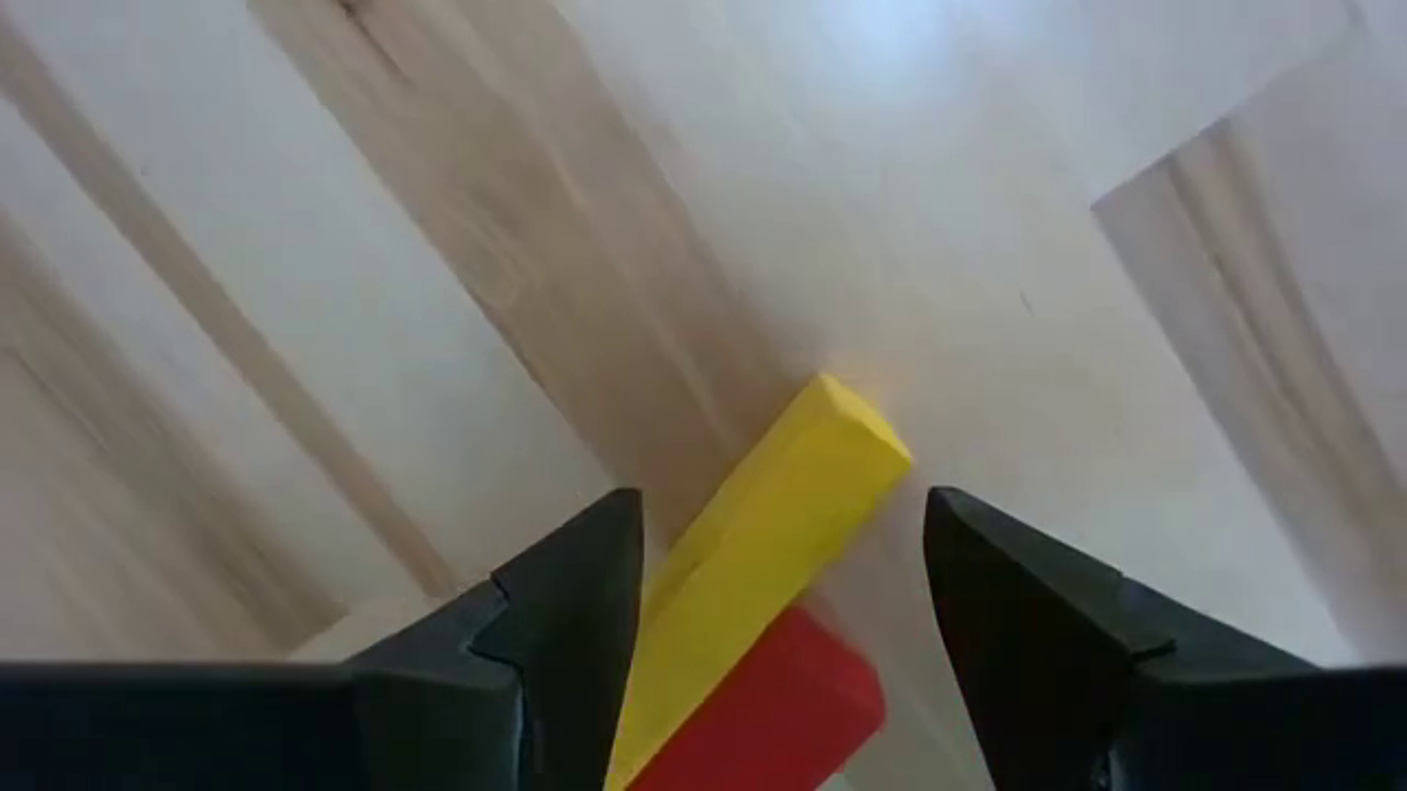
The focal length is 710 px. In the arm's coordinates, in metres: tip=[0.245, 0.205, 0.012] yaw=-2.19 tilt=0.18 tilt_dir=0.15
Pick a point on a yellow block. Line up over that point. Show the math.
Yellow block: pixel (788, 508)
Where the gripper would land: (789, 521)
Gap right in the image ≈ 0.000 m
Gap up in the image ≈ 0.005 m
Image right, in the arm's axes = (cos(yaw), sin(yaw)) = (cos(-2.19), sin(-2.19)) = (-0.580, -0.814)
Image up, in the arm's axes = (-sin(yaw), cos(yaw)) = (0.814, -0.580)
Move = gap right · image right + gap up · image up = 0.000 · (-0.580, -0.814) + 0.005 · (0.814, -0.580) = (0.004, -0.003) m
Goal = tip + move = (0.245, 0.205) + (0.004, -0.003) = (0.249, 0.202) m
Distance to move = √(0.004² + (-0.003)²) = 0.005 m
Lined up already (within 0.02 m)? 0.005 < 0.02, so yes
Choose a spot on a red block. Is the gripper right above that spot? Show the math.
Red block: pixel (788, 715)
Where the gripper would land: (789, 521)
Gap right in the image ≈ 0.001 m
Gap up in the image ≈ -0.039 m
Image right, in the arm's axes = (cos(yaw), sin(yaw)) = (cos(-2.19), sin(-2.19)) = (-0.580, -0.814)
Image up, in the arm's axes = (-sin(yaw), cos(yaw)) = (0.814, -0.580)
Move = gap right · image right + gap up · image up = 0.001 · (-0.580, -0.814) + (-0.039) · (0.814, -0.580) = (-0.032, 0.022) m
Goal = tip + move = (0.245, 0.205) + (-0.032, 0.022) = (0.213, 0.227) m
Distance to move = √((-0.032)² + 0.022²) = 0.039 m
Lined up (within 0.02 m)? 0.039 ≥ 0.02, so no
